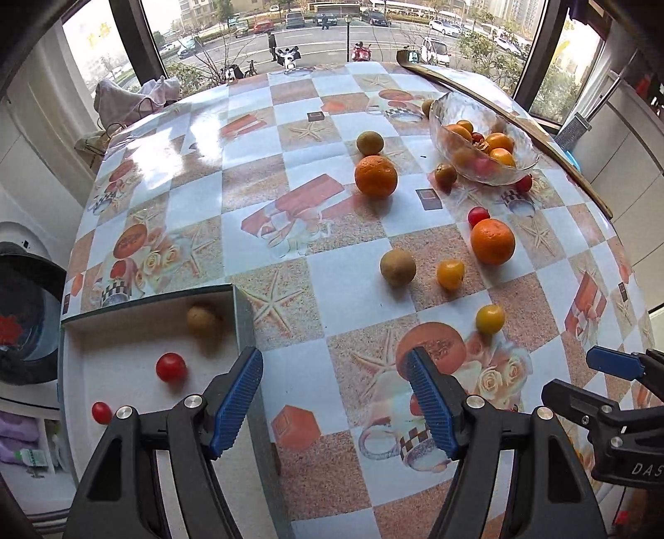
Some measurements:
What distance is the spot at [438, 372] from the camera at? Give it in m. 0.091 metres.
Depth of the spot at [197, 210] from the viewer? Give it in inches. 8.4 inches.
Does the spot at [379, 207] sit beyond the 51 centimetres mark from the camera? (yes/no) No.
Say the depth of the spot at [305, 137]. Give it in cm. 24.8 centimetres.
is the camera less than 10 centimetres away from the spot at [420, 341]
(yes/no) No.
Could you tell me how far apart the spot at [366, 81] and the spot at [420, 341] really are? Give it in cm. 38.5 centimetres.
